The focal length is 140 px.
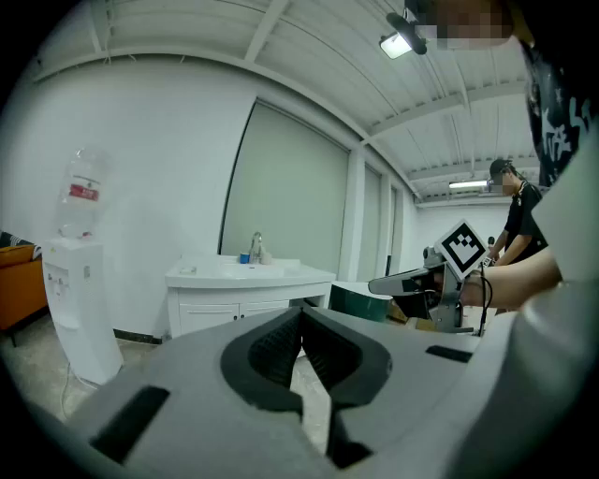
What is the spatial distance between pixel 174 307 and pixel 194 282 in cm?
18.0

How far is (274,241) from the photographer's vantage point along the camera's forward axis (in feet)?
4.745

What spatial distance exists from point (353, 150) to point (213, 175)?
6.823 feet

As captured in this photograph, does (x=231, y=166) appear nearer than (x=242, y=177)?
Yes

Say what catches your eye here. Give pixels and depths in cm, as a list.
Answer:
- vanity [248, 280]: 67.1 cm

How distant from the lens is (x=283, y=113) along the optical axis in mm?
1434

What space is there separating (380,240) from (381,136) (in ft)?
5.972

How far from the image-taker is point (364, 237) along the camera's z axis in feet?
7.508

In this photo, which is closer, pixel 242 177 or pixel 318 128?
pixel 242 177

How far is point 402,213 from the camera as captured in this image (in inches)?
109.34

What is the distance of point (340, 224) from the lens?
6.434ft

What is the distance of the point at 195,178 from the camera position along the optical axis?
90.7cm

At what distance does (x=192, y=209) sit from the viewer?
3.000ft

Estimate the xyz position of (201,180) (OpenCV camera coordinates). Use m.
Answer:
(-0.772, -0.470, 0.934)

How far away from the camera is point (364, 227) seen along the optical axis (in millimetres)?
2281

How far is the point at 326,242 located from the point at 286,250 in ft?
1.897

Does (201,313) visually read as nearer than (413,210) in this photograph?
Yes

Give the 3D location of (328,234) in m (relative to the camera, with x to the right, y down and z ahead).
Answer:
(0.372, -0.070, 1.842)
